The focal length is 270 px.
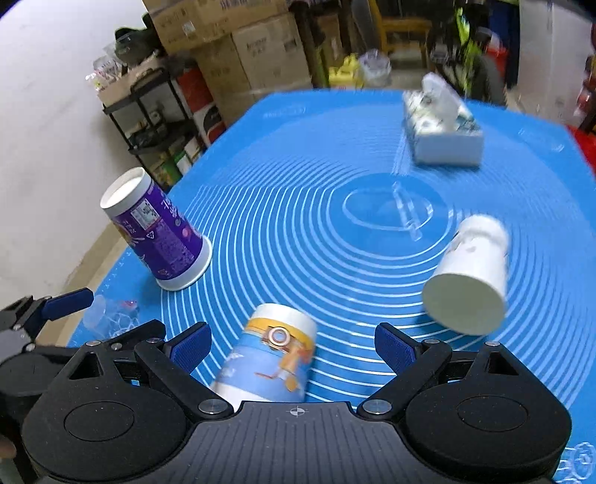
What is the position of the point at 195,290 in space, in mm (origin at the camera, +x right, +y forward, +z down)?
(-109, 286, 31)

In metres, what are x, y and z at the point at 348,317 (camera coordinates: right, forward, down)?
(0.044, 0.229, 0.046)

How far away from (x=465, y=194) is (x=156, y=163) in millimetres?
1326

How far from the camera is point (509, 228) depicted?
0.759ft

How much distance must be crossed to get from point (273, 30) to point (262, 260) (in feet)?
3.351

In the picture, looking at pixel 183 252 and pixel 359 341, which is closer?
pixel 359 341

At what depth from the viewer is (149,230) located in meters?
0.235

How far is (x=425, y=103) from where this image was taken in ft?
0.977

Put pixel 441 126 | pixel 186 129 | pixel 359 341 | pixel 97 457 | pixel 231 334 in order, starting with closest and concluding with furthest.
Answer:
pixel 97 457, pixel 359 341, pixel 231 334, pixel 441 126, pixel 186 129

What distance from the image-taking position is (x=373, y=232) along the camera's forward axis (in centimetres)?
27.3

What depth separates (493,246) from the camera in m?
0.170

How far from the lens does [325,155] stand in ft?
1.216

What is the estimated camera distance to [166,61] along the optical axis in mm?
798

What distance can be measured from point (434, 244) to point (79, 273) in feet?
4.672

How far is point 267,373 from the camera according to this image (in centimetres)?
16.3

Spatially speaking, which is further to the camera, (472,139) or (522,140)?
(522,140)

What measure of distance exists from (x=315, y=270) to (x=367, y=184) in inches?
5.12

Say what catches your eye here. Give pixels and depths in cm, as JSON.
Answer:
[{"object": "tissue box", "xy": [443, 130], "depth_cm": 26.4}, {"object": "white paper cup", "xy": [471, 275], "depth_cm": 15.2}, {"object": "blue silicone mat", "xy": [335, 178], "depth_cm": 33.5}]
